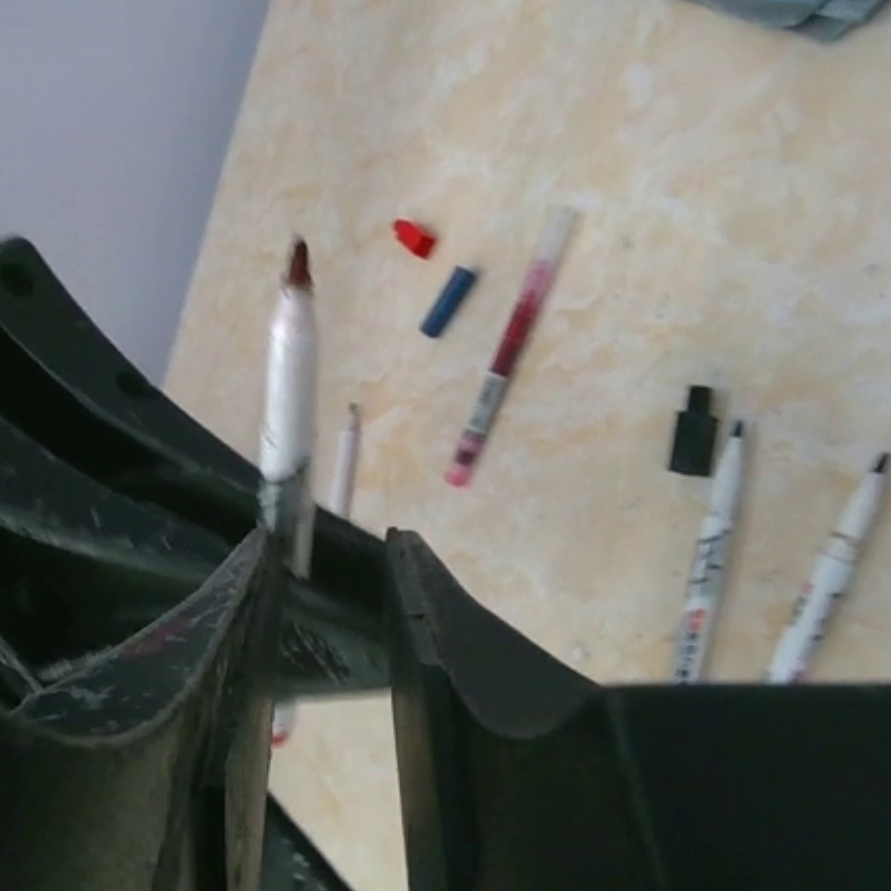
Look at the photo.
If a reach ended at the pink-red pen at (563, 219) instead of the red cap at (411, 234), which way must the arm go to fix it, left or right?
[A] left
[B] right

A

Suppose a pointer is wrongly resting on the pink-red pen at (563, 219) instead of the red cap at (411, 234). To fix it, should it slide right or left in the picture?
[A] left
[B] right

A

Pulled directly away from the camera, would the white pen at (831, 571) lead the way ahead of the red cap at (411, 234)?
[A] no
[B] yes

A

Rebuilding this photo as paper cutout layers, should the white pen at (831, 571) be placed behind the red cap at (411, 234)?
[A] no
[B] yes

A

